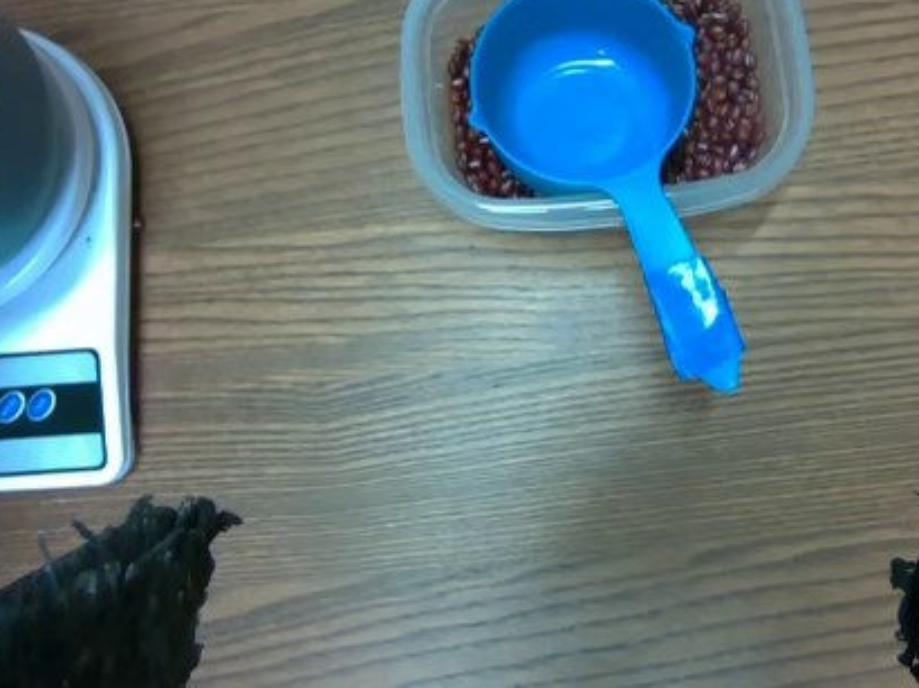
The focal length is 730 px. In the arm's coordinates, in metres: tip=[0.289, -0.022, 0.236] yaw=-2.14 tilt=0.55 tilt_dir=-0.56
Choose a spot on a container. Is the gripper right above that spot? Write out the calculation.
Container: at (758, 16)
Spot straight below the gripper: (575, 418)
Offset right in the picture ≈ 0.077 m
Offset up in the picture ≈ 0.171 m
Picture right, in the arm's axes = (cos(yaw), sin(yaw)) = (cos(-2.14), sin(-2.14)) = (-0.539, -0.842)
Picture up, in the arm's axes = (-sin(yaw), cos(yaw)) = (0.842, -0.539)
Move = offset right × picture right + offset up × picture up = 0.077 × (-0.539, -0.842) + 0.171 × (0.842, -0.539) = (0.102, -0.157) m
Goal = tip + move = (0.289, -0.022) + (0.102, -0.157) = (0.391, -0.179) m
Length of the move = √(0.102² + (-0.157)²) = 0.187 m
Lined up (within 0.02 m)? 0.187 ≥ 0.02, so no
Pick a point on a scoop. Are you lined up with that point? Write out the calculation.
Scoop: at (588, 84)
Spot straight below the gripper: (575, 418)
Offset right in the picture ≈ 0.006 m
Offset up in the picture ≈ 0.151 m
Picture right, in the arm's axes = (cos(yaw), sin(yaw)) = (cos(-2.14), sin(-2.14)) = (-0.539, -0.842)
Picture up, in the arm's axes = (-sin(yaw), cos(yaw)) = (0.842, -0.539)
Move = offset right × picture right + offset up × picture up = 0.006 × (-0.539, -0.842) + 0.151 × (0.842, -0.539) = (0.124, -0.086) m
Goal = tip + move = (0.289, -0.022) + (0.124, -0.086) = (0.413, -0.108) m
Length of the move = √(0.124² + (-0.086)²) = 0.151 m
Lined up (within 0.02 m)? 0.151 ≥ 0.02, so no
